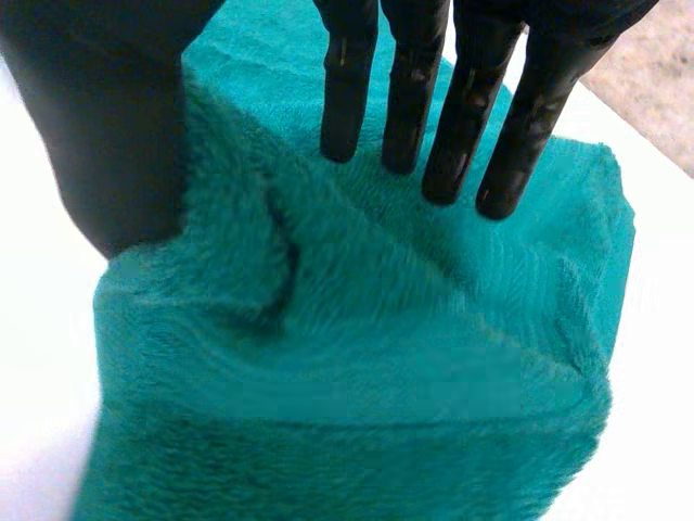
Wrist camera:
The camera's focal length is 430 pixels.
distance from camera to pixel (670,385):
30cm
depth of pixel (620,53):
49cm
pixel (664,68)/pixel (678,312) farther from lens:
Pixel (664,68)
pixel (668,94) observed depth:
48cm
camera-to-pixel (652,42) distance:
47cm
camera-to-pixel (622,145) distance:
47cm
